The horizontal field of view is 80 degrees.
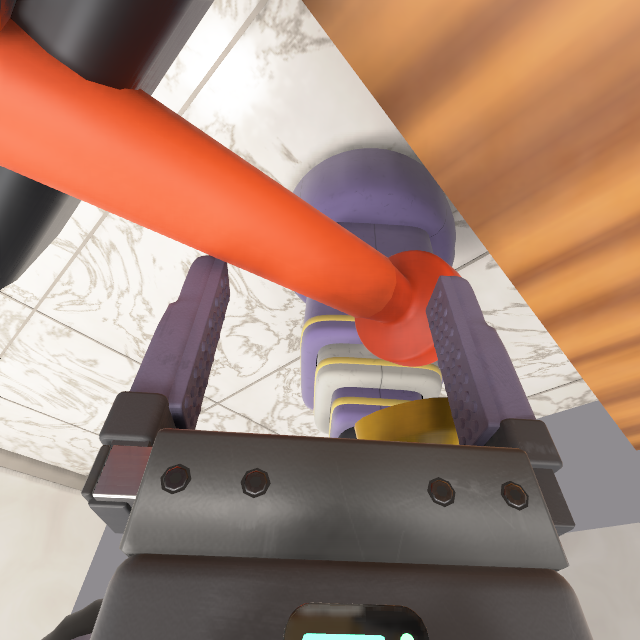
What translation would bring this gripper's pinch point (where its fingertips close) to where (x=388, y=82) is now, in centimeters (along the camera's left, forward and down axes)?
(-2.0, 0.2, -7.0)

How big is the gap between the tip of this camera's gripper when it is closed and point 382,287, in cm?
2.3

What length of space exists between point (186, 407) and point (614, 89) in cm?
16.9

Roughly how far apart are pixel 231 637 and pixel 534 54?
16.9 centimetres

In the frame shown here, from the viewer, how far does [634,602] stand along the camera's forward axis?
244.9 cm

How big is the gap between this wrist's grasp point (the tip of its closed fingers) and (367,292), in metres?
0.016

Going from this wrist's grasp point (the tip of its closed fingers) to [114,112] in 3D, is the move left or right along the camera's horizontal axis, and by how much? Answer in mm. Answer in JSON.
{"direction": "left", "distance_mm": 44}

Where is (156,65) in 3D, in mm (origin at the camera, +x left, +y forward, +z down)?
(35, 81, -54)

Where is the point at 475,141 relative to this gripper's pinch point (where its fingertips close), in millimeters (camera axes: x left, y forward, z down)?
(-55, 15, -56)

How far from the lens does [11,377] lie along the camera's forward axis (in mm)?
1704

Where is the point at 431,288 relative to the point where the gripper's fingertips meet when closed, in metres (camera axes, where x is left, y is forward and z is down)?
(-0.044, 0.034, -0.002)

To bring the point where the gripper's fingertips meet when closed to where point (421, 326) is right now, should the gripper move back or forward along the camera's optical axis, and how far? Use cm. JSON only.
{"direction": "forward", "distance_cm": 3.3}

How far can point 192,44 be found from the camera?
2.508 feet

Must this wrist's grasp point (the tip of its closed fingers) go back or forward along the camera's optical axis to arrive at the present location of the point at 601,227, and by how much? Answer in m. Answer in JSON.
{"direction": "forward", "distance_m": 0.039}

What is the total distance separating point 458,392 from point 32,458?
3.031m

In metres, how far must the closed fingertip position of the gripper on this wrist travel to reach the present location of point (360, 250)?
0.016

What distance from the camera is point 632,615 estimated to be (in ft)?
7.957

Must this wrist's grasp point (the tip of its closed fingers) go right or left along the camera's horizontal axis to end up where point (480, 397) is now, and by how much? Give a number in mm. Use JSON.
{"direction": "right", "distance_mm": 35}

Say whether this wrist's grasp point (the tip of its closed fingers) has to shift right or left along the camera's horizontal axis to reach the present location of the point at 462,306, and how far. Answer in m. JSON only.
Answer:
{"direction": "right", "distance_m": 0.039}

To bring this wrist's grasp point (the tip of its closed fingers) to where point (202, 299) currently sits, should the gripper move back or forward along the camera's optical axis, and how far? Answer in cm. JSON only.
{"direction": "back", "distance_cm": 2.3}
